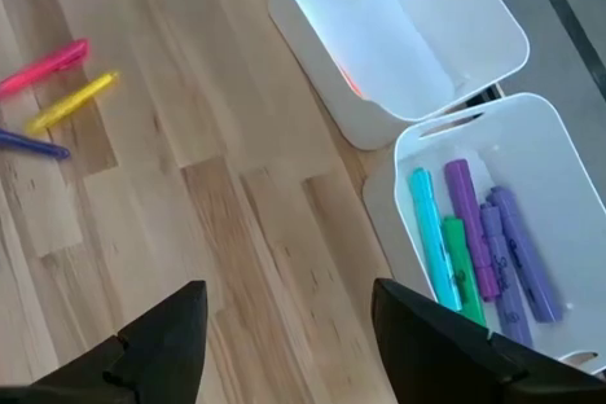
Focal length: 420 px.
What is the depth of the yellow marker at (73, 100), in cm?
33.9
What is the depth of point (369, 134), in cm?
33.4
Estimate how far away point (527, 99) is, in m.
0.306
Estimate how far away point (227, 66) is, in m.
0.367
